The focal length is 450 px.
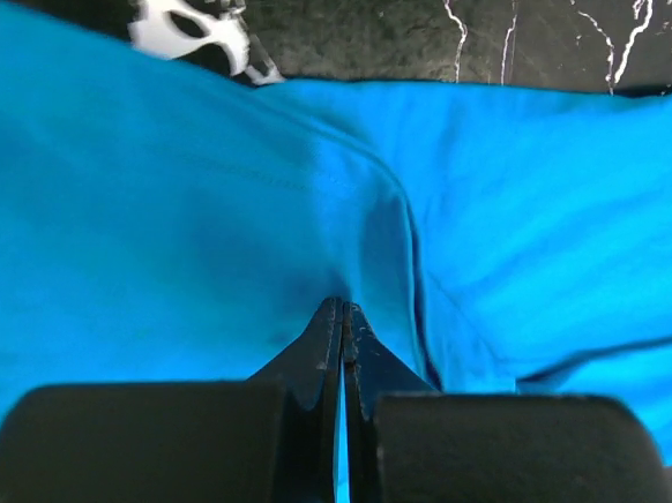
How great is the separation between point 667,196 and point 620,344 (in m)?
0.073

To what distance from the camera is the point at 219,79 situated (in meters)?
0.117

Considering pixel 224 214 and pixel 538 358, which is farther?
pixel 538 358

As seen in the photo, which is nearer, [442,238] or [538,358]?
[442,238]

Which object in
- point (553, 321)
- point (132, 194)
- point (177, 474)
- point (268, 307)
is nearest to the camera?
point (177, 474)

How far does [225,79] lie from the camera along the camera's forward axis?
11.8 centimetres

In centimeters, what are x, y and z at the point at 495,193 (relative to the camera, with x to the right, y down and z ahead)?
(5.5, -2.0, 15.2)

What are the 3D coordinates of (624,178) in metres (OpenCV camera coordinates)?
(0.108, -0.027, 0.164)

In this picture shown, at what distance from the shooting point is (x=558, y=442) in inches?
1.24

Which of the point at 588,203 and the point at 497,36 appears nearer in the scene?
the point at 497,36

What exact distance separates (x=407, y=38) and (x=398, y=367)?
0.313ft

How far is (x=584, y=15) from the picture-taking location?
0.142 m

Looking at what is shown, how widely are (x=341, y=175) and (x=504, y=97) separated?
0.059 m

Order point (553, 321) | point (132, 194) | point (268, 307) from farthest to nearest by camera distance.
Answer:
point (553, 321) → point (268, 307) → point (132, 194)

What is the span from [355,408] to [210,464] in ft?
0.046

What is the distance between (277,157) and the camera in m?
0.128

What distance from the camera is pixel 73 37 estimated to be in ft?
0.343

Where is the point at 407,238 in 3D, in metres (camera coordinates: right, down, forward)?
(0.023, -0.004, 0.146)

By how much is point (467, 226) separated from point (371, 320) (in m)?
0.047

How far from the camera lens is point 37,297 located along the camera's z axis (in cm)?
12.8

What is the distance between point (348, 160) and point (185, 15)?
0.057 m

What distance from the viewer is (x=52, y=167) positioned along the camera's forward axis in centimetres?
11.5

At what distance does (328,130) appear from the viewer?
0.129m
